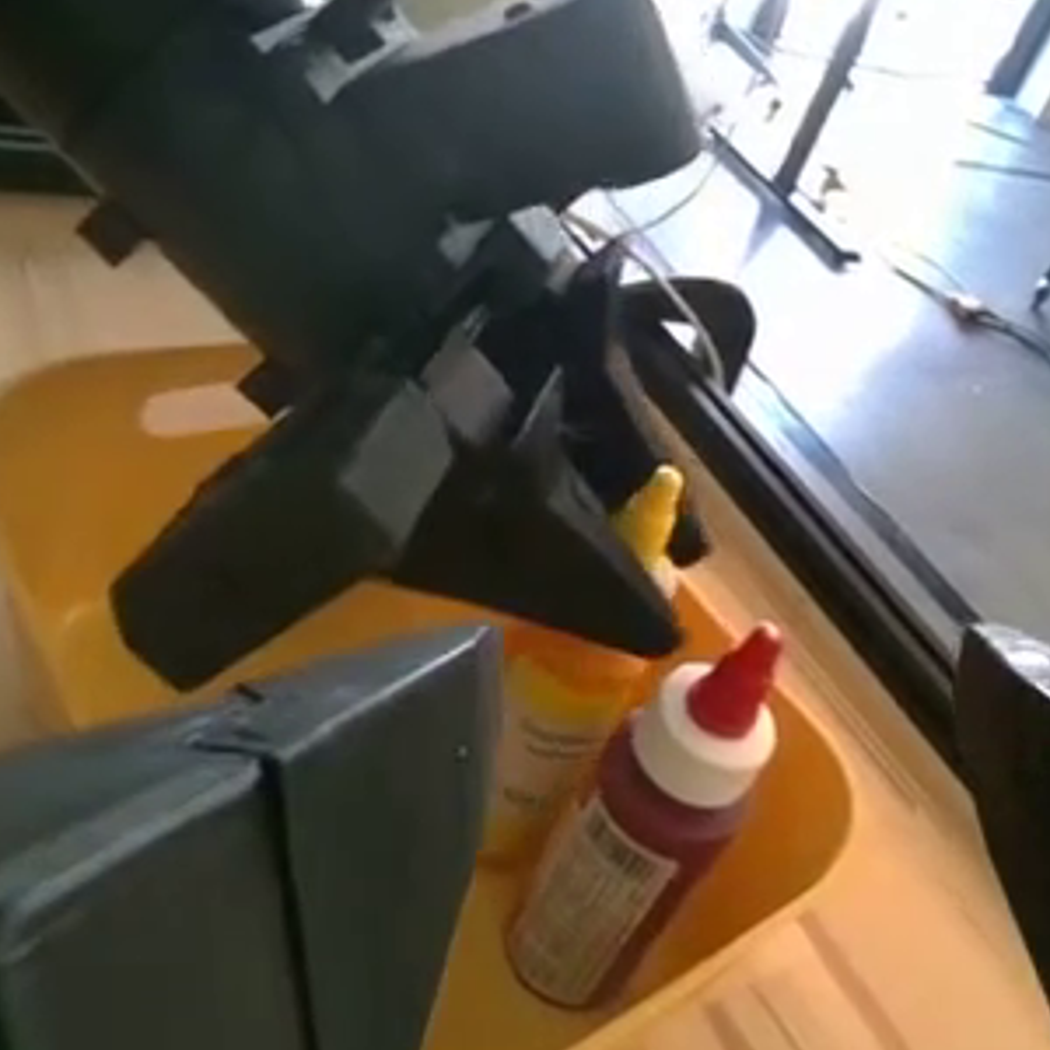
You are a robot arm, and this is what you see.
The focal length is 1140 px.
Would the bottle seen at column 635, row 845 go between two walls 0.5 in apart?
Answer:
no
